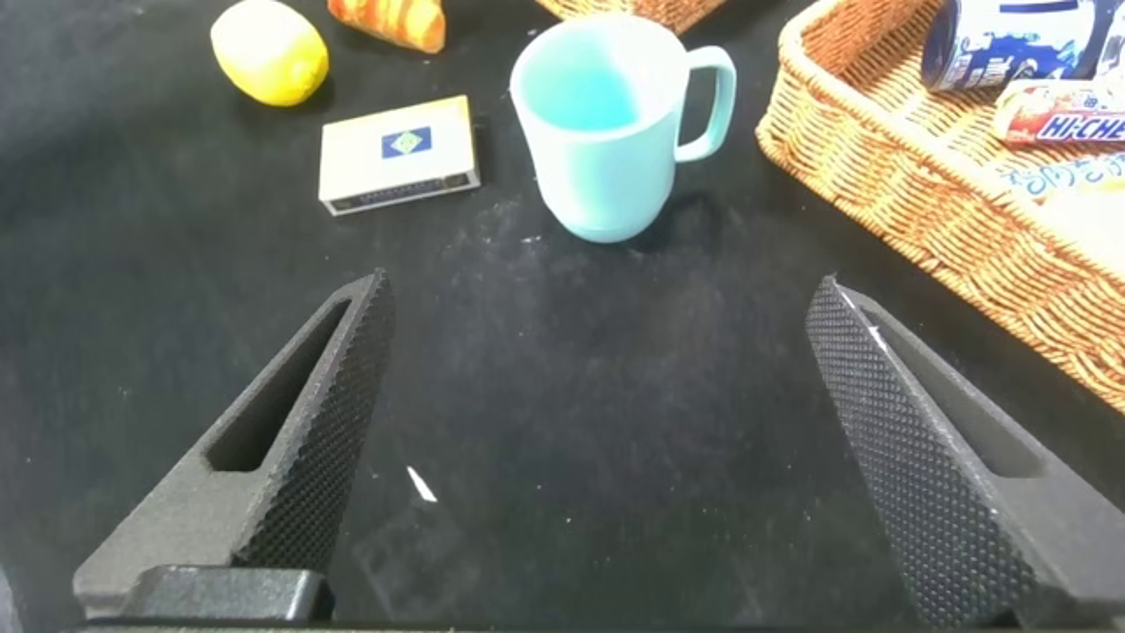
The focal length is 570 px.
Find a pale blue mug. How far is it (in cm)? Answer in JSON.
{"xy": [600, 76], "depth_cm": 29.4}
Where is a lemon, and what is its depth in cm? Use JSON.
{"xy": [271, 51], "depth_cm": 36.9}
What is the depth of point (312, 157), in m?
0.386
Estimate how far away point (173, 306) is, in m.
0.345
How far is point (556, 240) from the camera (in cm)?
33.5
